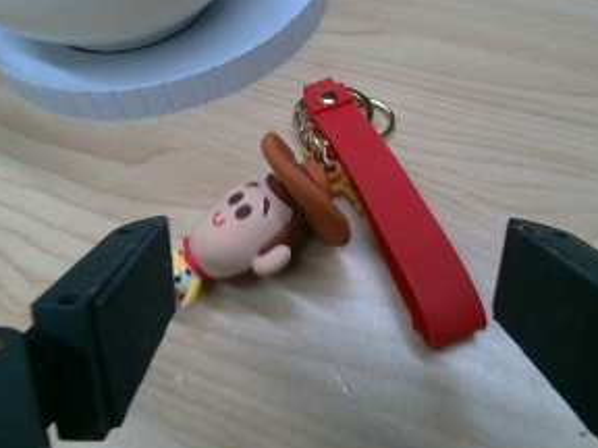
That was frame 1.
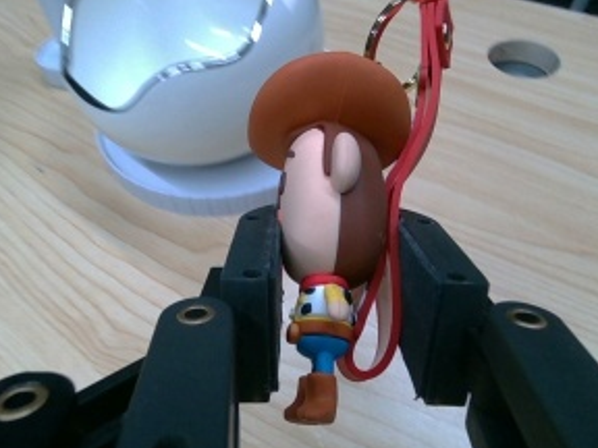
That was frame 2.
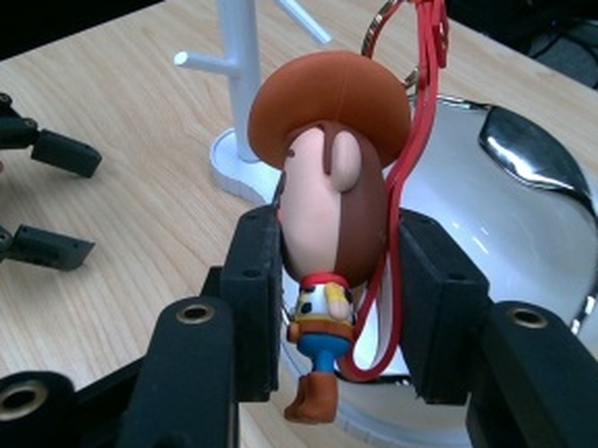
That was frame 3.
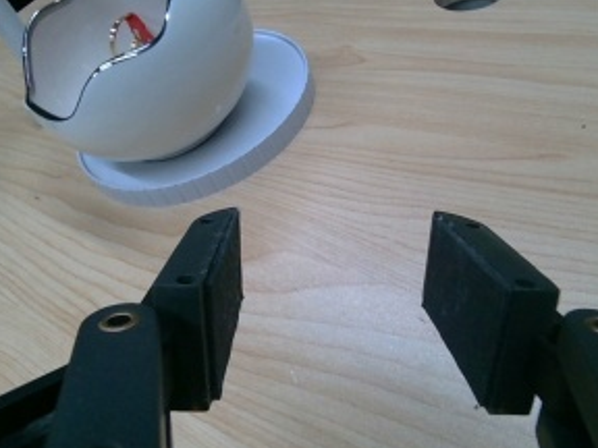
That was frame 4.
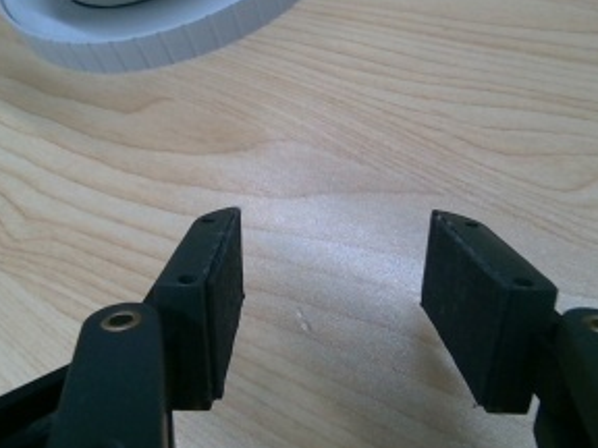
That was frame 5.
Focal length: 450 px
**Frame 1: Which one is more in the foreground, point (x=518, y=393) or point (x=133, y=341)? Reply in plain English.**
Of point (x=518, y=393) and point (x=133, y=341), the one in front from the camera's view is point (x=133, y=341).

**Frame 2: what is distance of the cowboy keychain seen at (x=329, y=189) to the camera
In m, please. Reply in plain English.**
The distance from the camera to the cowboy keychain seen at (x=329, y=189) is 0.089 m.

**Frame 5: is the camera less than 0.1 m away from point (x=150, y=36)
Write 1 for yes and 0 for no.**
0

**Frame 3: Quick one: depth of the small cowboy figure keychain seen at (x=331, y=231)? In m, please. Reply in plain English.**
The small cowboy figure keychain seen at (x=331, y=231) is at a depth of 0.088 m.

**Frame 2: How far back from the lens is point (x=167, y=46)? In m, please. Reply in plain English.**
The estimated depth of point (x=167, y=46) from the camera is 0.276 m.

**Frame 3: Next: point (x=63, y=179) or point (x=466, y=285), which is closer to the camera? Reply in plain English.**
Point (x=63, y=179) and point (x=466, y=285) differ in depth, and the closer of them is point (x=466, y=285).

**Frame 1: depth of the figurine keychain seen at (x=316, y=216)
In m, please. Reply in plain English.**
The distance between the camera and the figurine keychain seen at (x=316, y=216) comes out to 0.124 m.

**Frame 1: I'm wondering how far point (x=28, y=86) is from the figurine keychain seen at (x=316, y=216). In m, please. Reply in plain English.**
The Euclidean distance from the figurine keychain seen at (x=316, y=216) to point (x=28, y=86) measures 0.140 m.

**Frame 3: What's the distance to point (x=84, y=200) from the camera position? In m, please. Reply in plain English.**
From the lens, point (x=84, y=200) is about 0.307 m away.

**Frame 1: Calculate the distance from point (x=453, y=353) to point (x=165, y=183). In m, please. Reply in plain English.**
The real-world distance between point (x=453, y=353) and point (x=165, y=183) is approximately 0.113 m.

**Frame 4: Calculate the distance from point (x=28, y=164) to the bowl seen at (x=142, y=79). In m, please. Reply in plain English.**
As the crow flies, point (x=28, y=164) to the bowl seen at (x=142, y=79) is 0.192 m.

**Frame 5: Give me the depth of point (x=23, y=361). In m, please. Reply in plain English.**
The photo places point (x=23, y=361) at a depth of 0.130 m.

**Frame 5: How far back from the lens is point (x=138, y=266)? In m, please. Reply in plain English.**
The camera is separated from point (x=138, y=266) by 0.140 m.

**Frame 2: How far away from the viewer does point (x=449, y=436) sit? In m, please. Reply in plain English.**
In camera coordinates, point (x=449, y=436) has a depth of 0.175 m.

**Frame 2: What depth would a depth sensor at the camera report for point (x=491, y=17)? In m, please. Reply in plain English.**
Point (x=491, y=17) is at a depth of 0.366 m.

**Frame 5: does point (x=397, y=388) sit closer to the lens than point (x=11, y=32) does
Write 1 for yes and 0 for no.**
1

